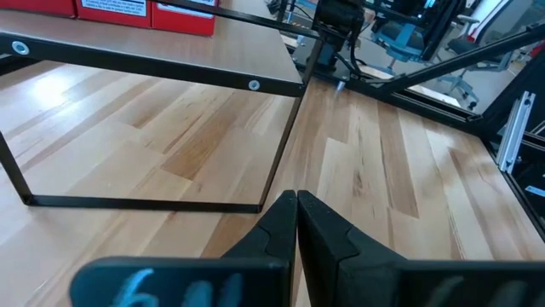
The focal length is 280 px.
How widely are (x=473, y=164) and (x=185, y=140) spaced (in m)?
0.477

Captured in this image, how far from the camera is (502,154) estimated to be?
496 millimetres

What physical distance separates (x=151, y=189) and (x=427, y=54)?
9.540 ft

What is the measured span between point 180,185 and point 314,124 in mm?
239

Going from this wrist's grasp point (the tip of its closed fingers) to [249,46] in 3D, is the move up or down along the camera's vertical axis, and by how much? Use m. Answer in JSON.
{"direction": "up", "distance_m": 0.104}

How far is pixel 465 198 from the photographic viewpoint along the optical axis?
1.295 feet

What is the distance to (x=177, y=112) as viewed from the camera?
0.370 m

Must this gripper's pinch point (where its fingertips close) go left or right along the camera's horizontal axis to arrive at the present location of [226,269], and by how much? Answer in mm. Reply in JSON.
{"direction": "left", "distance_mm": 16}

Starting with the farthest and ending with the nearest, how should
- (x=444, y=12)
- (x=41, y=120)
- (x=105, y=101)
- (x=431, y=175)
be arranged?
(x=444, y=12) → (x=431, y=175) → (x=105, y=101) → (x=41, y=120)

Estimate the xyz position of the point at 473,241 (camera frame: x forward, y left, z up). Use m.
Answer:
(0.333, -0.242, -0.104)

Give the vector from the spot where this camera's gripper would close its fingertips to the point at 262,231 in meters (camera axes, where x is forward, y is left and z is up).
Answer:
(-0.040, 0.013, 0.000)

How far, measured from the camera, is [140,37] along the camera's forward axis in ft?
0.581

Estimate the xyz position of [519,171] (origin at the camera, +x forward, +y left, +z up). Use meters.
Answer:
(0.576, -0.518, -0.034)

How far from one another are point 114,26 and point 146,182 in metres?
0.148

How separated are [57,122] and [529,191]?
0.851m

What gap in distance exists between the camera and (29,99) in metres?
0.316

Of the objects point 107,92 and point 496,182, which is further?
point 496,182

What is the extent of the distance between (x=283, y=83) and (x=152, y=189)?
171 mm

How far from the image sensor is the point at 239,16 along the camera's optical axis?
154mm

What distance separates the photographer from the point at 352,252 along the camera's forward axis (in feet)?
0.198

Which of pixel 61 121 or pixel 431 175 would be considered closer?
pixel 61 121

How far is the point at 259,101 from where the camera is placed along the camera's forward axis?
1.462 ft

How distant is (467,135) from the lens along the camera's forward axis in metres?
0.564

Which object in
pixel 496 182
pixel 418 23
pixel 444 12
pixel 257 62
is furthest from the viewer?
pixel 444 12

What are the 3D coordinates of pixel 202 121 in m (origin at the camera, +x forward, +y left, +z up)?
(0.370, 0.097, 0.046)

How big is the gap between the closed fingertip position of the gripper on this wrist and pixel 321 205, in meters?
0.021

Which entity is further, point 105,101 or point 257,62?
point 105,101
